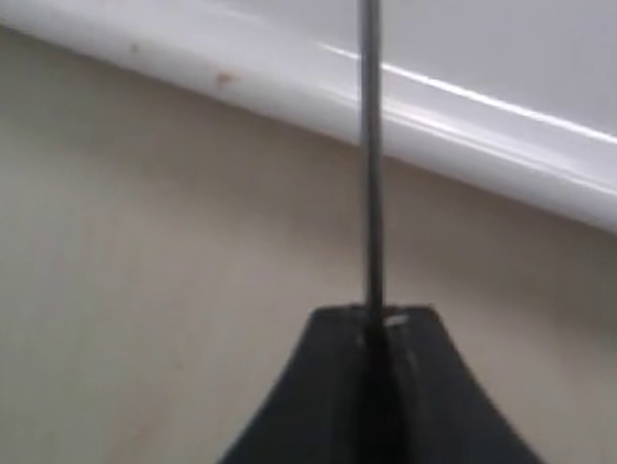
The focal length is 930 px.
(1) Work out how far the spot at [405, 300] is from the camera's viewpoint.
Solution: About 6.5 inches
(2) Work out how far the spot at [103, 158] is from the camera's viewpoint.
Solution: About 6.8 inches
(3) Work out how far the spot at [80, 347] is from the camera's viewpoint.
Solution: About 6.6 inches
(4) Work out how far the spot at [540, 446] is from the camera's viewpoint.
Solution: About 6.3 inches
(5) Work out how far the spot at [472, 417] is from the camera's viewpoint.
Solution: About 3.5 inches
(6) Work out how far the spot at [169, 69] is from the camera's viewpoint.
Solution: About 6.5 inches
